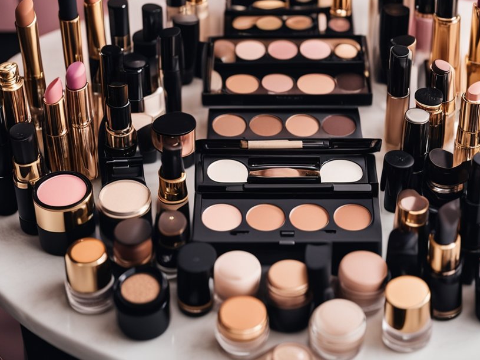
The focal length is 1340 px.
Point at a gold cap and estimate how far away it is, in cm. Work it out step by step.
Position in the image: (87, 266)
Endpoints: (84, 237), (90, 293)
Apparent size = √((90 - 84)² + (293 - 237)²) = 56 px
True size ≈ 3.4 cm
Depth = focal length × true size / apparent size = 1340 × 3.4 / 56 = 81.4 cm
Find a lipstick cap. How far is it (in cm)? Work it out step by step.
Position in the image: (395, 176)
Endpoints: (387, 210), (401, 151)
Apparent size = √((401 - 387)² + (210 - 151)²) = 61 px
True size ≈ 4.1 cm
Depth = focal length × true size / apparent size = 1340 × 4.1 / 61 = 90.1 cm
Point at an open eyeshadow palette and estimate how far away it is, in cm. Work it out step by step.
Position in the image: (287, 198)
Endpoints: (194, 200), (377, 198)
Apparent size = √((377 - 194)² + (200 - 198)²) = 183 px
True size ≈ 12.3 cm
Depth = focal length × true size / apparent size = 1340 × 12.3 / 183 = 90.1 cm
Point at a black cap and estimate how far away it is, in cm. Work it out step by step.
Position in the image: (195, 276)
Endpoints: (194, 314), (197, 243)
Apparent size = √((197 - 194)² + (314 - 243)²) = 71 px
True size ≈ 4.4 cm
Depth = focal length × true size / apparent size = 1340 × 4.4 / 71 = 83.0 cm
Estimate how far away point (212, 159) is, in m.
0.94
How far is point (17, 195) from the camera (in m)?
0.88
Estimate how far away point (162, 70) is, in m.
0.99
